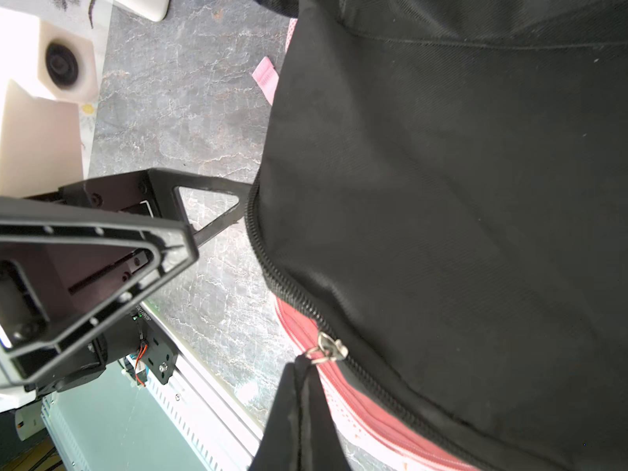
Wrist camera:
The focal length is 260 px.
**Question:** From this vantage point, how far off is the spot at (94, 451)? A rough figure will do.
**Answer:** 23 inches

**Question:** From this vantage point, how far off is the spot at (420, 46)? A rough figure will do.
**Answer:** 6 inches

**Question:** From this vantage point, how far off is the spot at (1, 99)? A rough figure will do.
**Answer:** 4 inches

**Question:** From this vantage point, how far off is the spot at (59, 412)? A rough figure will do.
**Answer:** 27 inches

